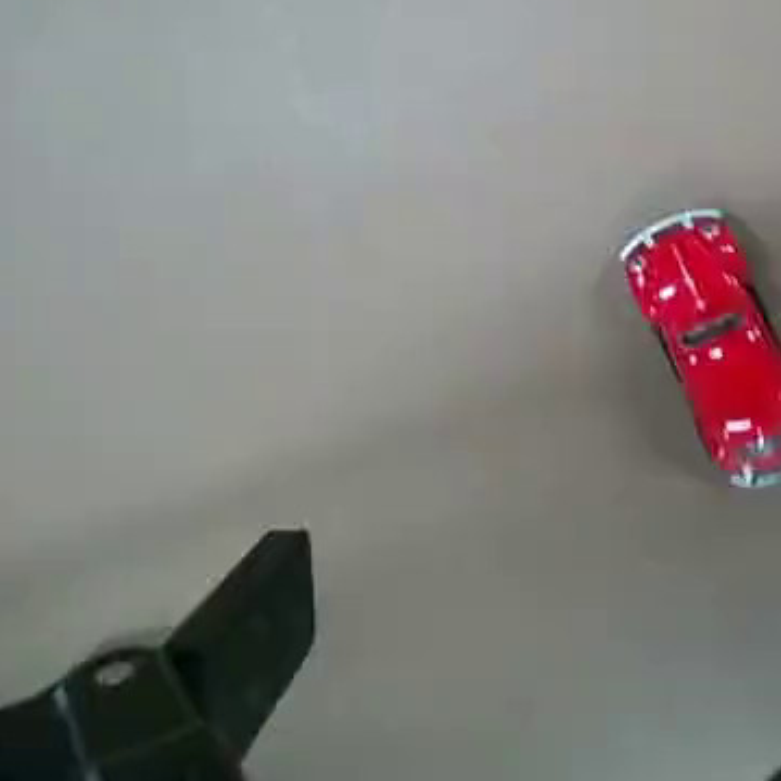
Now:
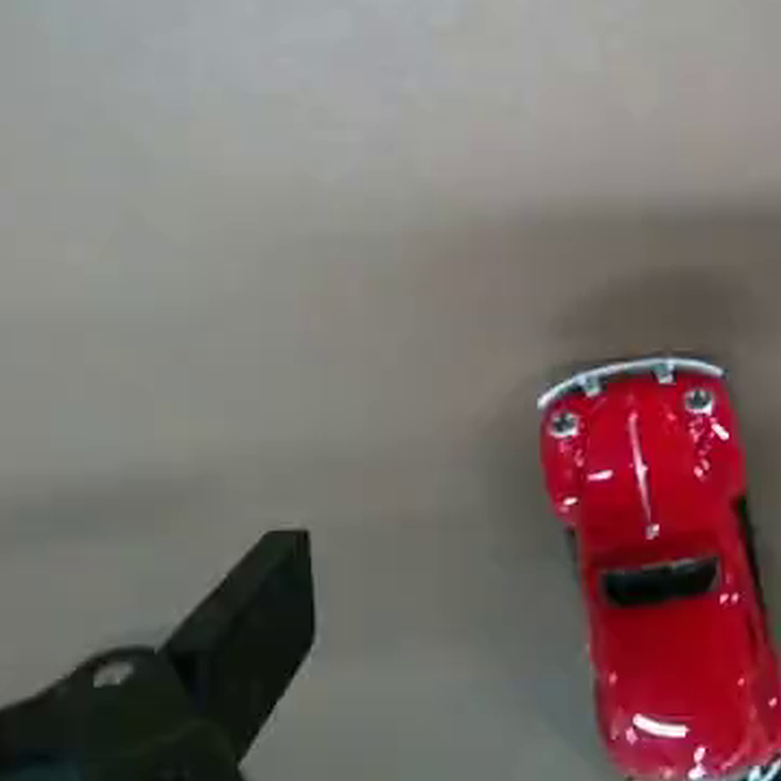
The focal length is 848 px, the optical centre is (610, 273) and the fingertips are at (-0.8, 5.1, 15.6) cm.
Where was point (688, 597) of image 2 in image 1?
[729, 335]
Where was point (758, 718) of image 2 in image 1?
out of view
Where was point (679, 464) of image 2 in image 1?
[708, 267]
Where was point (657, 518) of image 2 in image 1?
[703, 299]
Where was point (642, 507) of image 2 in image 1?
[694, 297]
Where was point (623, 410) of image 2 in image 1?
[669, 247]
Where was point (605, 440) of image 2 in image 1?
[664, 267]
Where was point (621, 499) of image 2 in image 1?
[681, 296]
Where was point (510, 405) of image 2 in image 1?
[604, 269]
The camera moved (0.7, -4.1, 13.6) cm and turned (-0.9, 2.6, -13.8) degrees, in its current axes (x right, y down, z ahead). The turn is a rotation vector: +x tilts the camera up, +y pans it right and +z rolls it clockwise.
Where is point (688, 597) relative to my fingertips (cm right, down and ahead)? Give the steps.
Same point in image 1: (729, 335)
Lens distortion: small
Without the rotation = (729, 335) rotated by (0.9, -2.6, 13.8) degrees = (674, 343)
Parallax in y = 343 - 597 = -254 px
Pixels from centre = 343 - 273 = 70 px
Depth = (focal length * move down - pixels from centre * move ahead) / parallax = (848 * (-4.1) - 70 * 13.6) / (-254) = (-3476.8 - 952) / (-254) = -4428.8 / (-254) = 17.4 cm
Right of the camera = (x - centre x) * depth / focal length = (688 - 610) * 17.4 / 848 = 1.6 cm
Down from the camera = (y - centre y) * depth / focal length = (597 - 273) * 17.4 / 848 = 6.6 cm
Offset = (right, down, depth) - fingertips = (1.6, 6.6, 17.4) - (-0.8, 5.1, 15.6) = (2.4, 1.5, 1.8) cm
Would closing now pinch that exact spot? no
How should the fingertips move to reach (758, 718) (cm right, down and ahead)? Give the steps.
Same point in image 1: out of view, so can't triangulate
Depth ~ 18.8 cm
Right of the camera = (x - centre x) * depth / focal length = (758 - 610) * 18.8 / 848 = 3.3 cm
Down from the camera = (y - centre y) * depth / focal length = (718 - 273) * 18.8 / 848 = 9.9 cm
Offset = (right, down, depth) - fingertips = (3.3, 9.9, 18.8) - (-0.8, 5.1, 15.6) = (4.1, 4.8, 3.2) cm
Would closing now pinch that exact spot? no
